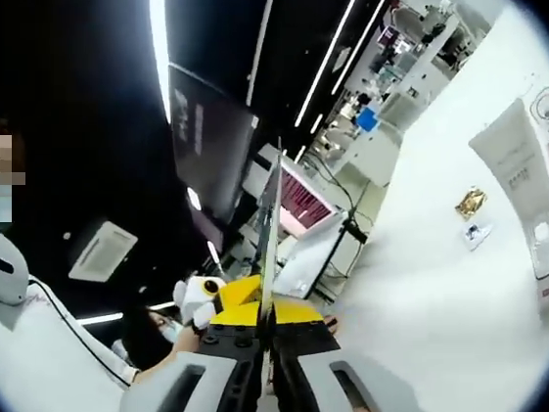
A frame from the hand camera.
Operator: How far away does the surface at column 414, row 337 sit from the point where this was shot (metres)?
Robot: about 0.206 metres
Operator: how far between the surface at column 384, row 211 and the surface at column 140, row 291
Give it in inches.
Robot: about 189.7 inches
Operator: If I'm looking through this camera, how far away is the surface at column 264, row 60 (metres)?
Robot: about 2.741 metres
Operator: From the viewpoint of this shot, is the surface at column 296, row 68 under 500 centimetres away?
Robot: yes
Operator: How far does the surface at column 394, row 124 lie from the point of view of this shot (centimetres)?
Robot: about 167.4 centimetres
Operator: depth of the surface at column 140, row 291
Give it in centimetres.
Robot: about 359.9 centimetres
